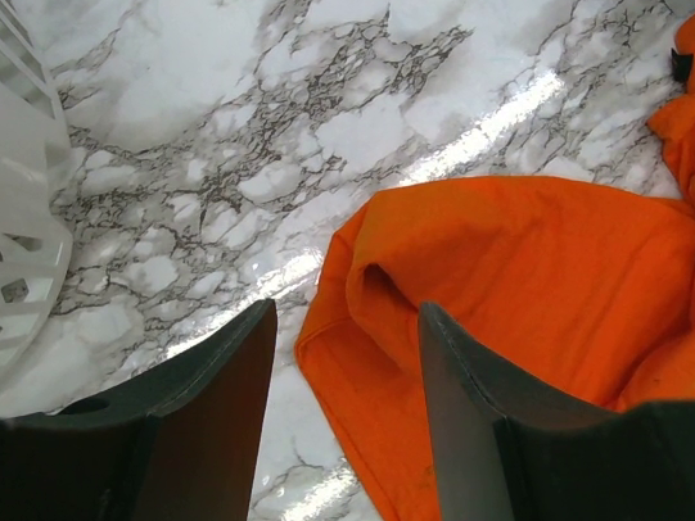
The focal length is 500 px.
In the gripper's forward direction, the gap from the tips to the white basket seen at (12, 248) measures 7.4 cm.
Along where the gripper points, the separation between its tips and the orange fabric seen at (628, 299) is 9.8 cm.
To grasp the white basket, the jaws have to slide left.
